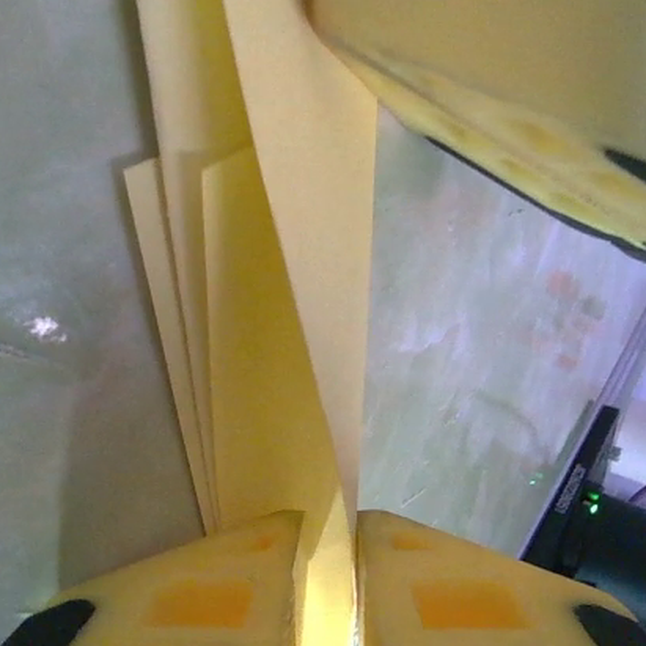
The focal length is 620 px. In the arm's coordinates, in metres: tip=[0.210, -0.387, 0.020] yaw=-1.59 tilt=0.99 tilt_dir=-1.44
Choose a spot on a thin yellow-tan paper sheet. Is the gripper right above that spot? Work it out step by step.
Thin yellow-tan paper sheet: at (142, 179)
Going straight down, the gripper lands at: (329, 502)
Error right in the picture ≈ -0.024 m
Error up in the picture ≈ 0.052 m
Picture right, in the arm's axes = (cos(yaw), sin(yaw)) = (cos(-1.59), sin(-1.59)) = (-0.019, -1.000)
Picture up, in the arm's axes = (-sin(yaw), cos(yaw)) = (1.000, -0.019)
Move = error right * picture right + error up * picture up = -0.024 * (-0.019, -1.000) + 0.052 * (1.000, -0.019) = (0.052, 0.023) m
New position = tip + move = (0.210, -0.387) + (0.052, 0.023) = (0.262, -0.364) m
Distance to move = sqrt(0.052^2 + 0.023^2) = 0.057 m
Lined up (within 0.02 m)? 0.057 >= 0.02, so no
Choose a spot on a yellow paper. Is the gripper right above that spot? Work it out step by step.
Yellow paper: at (275, 455)
Going straight down, the gripper lands at: (329, 502)
Error right in the picture ≈ -0.009 m
Error up in the picture ≈ 0.013 m
Picture right, in the arm's axes = (cos(yaw), sin(yaw)) = (cos(-1.59), sin(-1.59)) = (-0.019, -1.000)
Picture up, in the arm's axes = (-sin(yaw), cos(yaw)) = (1.000, -0.019)
Move = error right * picture right + error up * picture up = -0.009 * (-0.019, -1.000) + 0.013 * (1.000, -0.019) = (0.013, 0.009) m
New position = tip + move = (0.210, -0.387) + (0.013, 0.009) = (0.223, -0.378) m
Distance to move = sqrt(0.013^2 + 0.009^2) = 0.016 m
Lined up (within 0.02 m)? 0.016 < 0.02, so yes
